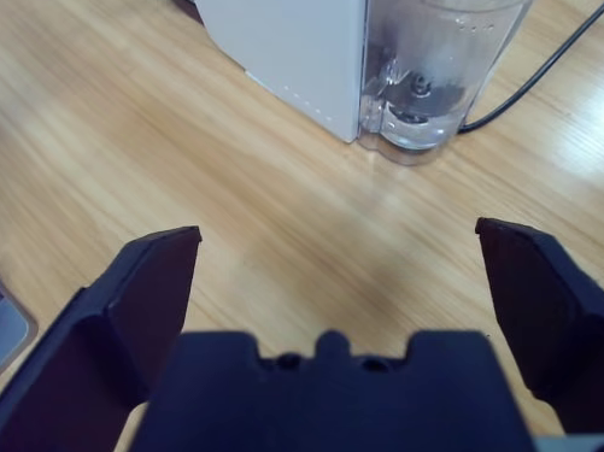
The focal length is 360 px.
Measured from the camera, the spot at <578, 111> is 0.302 m away.
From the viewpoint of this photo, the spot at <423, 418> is 0.044 m away.
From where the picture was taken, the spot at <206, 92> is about 0.345 m away.
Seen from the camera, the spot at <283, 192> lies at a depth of 0.302 m.
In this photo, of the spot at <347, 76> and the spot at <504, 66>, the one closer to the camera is the spot at <347, 76>.
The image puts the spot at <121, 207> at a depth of 0.311 m.
